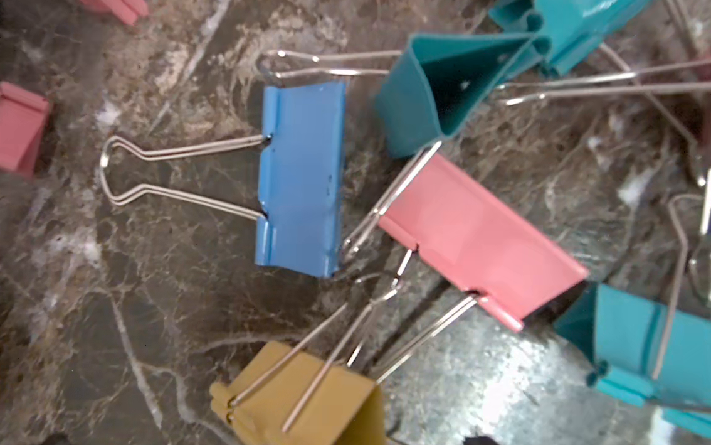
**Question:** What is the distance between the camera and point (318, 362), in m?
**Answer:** Approximately 0.12m.

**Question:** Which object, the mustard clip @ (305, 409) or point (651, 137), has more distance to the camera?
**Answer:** Point (651, 137) lies farther out.

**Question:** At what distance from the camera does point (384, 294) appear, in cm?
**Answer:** It's about 14cm away.

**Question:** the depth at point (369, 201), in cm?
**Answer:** Depth: 13cm.

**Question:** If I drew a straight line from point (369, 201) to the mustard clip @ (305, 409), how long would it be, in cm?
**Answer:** About 6cm apart.

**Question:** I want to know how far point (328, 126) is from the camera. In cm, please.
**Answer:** It's about 12cm away.

